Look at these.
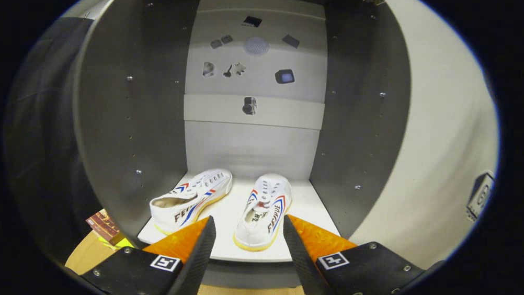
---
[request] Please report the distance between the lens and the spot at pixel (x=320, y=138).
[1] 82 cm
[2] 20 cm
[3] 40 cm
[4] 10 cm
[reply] 3
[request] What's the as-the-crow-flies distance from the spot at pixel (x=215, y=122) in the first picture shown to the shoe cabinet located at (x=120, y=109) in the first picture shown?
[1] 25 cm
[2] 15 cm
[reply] 1
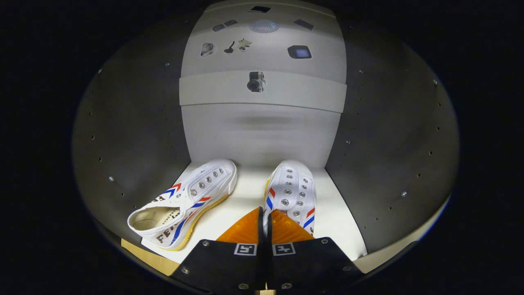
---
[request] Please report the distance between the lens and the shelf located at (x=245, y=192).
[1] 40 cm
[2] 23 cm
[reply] 2
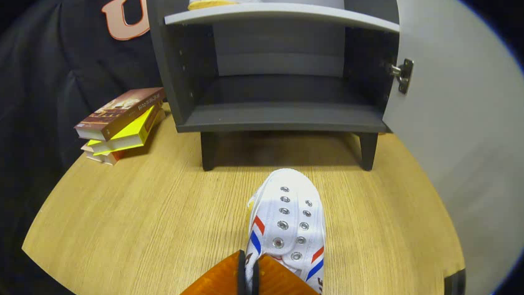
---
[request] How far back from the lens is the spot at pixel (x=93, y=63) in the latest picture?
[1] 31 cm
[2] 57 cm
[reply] 2
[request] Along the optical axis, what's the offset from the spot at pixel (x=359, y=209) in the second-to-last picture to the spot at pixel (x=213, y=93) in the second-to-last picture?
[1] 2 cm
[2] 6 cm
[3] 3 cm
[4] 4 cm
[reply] 2
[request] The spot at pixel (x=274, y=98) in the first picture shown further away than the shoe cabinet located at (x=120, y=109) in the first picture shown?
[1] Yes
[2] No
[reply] 1
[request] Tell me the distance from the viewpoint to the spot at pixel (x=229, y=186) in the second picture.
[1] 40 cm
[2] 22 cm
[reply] 2
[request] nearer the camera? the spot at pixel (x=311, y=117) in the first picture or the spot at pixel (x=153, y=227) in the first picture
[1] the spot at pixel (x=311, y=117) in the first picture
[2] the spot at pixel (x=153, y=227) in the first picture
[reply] 2
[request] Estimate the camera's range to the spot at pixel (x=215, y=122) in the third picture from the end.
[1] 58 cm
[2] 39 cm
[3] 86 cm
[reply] 2
